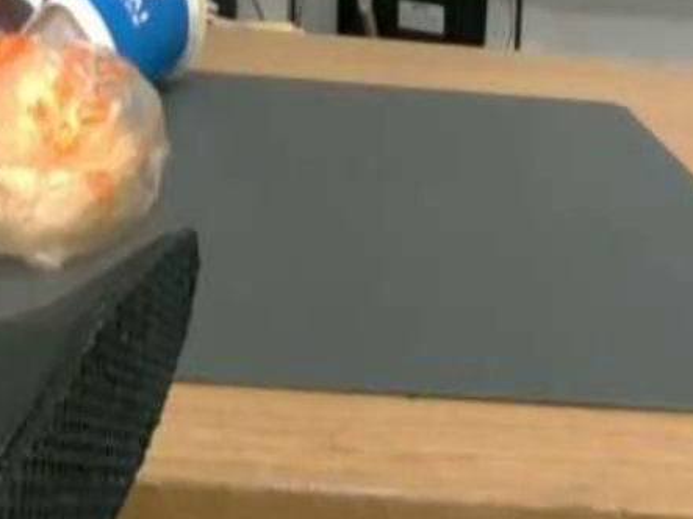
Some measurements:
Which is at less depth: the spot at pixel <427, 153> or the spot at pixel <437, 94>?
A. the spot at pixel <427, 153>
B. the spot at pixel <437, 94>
A
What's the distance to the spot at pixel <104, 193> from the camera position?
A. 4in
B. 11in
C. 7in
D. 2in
B
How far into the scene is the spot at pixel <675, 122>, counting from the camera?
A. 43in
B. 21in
B
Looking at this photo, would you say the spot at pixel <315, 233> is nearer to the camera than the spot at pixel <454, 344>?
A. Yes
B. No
B
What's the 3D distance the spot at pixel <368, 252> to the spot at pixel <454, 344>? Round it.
3in
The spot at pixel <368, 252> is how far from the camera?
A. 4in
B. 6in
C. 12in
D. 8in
C
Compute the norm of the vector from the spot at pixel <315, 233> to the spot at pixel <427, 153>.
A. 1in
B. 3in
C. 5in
C
